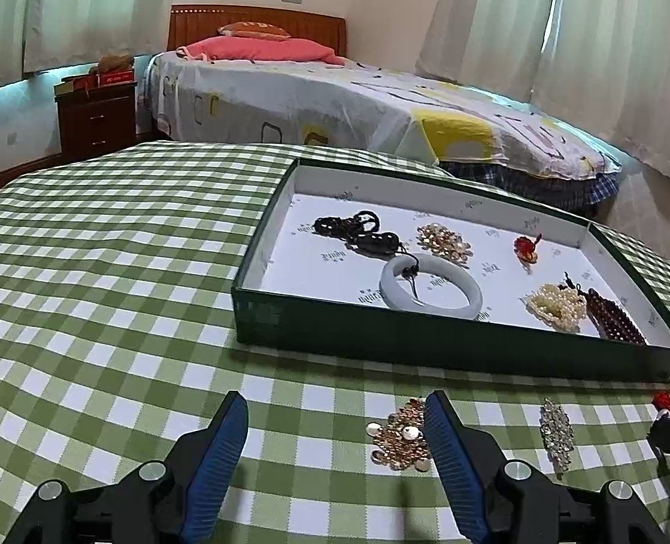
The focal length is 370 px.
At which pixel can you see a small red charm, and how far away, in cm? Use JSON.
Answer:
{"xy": [528, 249], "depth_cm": 30.2}

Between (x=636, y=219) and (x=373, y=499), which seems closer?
(x=373, y=499)

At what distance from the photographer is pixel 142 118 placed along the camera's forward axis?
6.255 ft

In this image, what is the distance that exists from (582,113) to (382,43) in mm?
1532

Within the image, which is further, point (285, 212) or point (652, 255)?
point (652, 255)

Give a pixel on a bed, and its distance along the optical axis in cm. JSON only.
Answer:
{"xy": [337, 95], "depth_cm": 64.7}

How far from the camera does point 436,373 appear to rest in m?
0.183

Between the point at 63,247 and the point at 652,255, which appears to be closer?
the point at 63,247

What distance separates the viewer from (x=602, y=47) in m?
1.115

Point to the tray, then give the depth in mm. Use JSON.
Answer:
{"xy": [397, 340], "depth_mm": 174}

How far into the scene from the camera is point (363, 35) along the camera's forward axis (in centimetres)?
238.7

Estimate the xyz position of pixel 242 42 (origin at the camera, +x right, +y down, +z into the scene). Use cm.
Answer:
(-51.5, -131.3, 175.2)

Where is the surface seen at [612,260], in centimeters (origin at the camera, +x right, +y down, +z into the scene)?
(28.2, -1.9, 30.0)

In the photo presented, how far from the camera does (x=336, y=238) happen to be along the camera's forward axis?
0.283 metres

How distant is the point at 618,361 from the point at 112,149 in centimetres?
220.7

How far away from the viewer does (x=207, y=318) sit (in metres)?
0.194

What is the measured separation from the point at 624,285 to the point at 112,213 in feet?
1.578

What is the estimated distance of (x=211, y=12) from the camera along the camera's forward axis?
186.0 cm

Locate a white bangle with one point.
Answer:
(433, 295)

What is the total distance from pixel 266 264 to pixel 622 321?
288mm

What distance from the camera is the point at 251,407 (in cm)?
15.2
